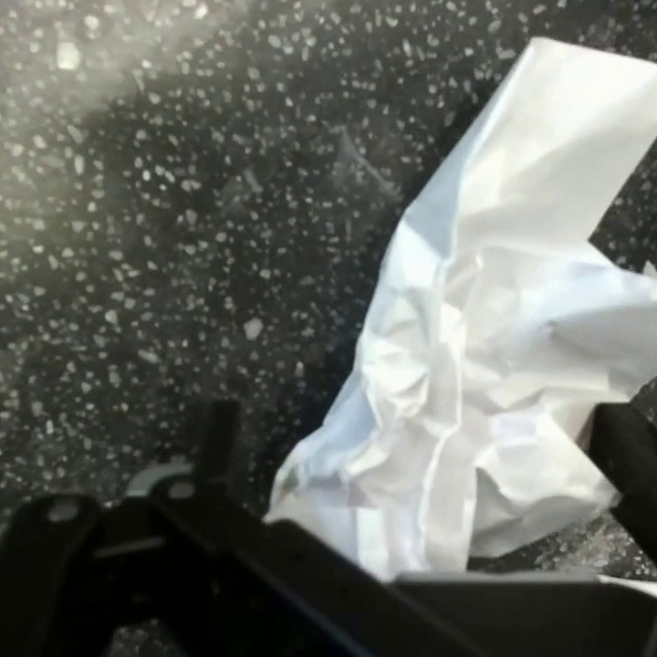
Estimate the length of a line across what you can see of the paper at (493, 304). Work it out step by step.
True size ≈ 6.6 cm
Endpoints: (388, 247), (642, 385)
Size in pixels = √((642 − 388)² + (385 − 247)²) = 289 px
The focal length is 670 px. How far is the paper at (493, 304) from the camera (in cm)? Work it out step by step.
Distance from the camera = focal length × true size ÷ size in pixels = 670 × 6.6 ÷ 289 = 15.3 cm
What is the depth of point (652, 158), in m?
0.165
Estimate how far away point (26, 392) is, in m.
0.161
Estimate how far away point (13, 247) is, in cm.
15.2
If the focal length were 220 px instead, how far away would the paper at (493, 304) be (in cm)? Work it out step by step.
Distance from the camera = focal length × true size ÷ size in pixels = 220 × 6.6 ÷ 289 = 5.0 cm
